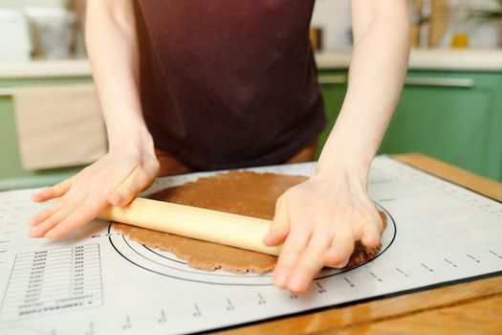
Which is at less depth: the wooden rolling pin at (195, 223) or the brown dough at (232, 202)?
the wooden rolling pin

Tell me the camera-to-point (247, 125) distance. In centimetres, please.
97.8 cm

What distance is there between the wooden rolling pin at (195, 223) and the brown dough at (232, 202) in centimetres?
11.1 cm

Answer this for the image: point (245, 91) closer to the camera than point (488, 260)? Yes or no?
no

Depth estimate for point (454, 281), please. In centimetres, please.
60.0 cm

